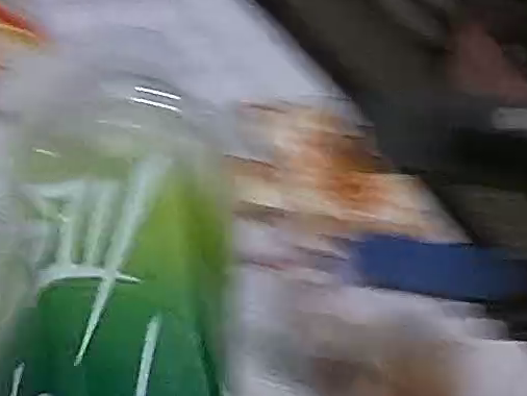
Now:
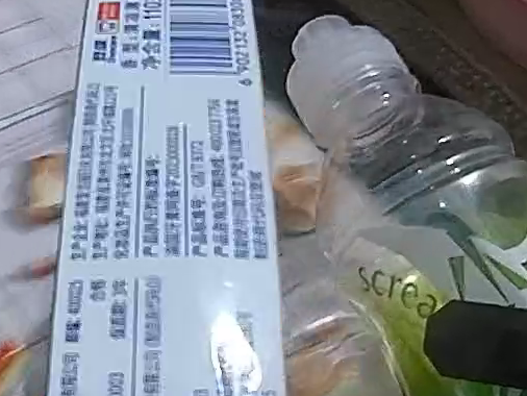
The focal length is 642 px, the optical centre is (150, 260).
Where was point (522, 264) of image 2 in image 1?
moved
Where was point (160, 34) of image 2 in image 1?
out of view
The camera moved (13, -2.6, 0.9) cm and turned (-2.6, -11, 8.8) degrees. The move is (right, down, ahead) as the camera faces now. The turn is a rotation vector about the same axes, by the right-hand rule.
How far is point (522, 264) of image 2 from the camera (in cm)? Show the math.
Match in image 1: it moved, so can't triangulate
Depth by eye ~ 14.9 cm
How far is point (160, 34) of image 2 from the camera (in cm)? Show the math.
Match in image 1: out of view, so can't triangulate
Depth by eye ~ 11.7 cm
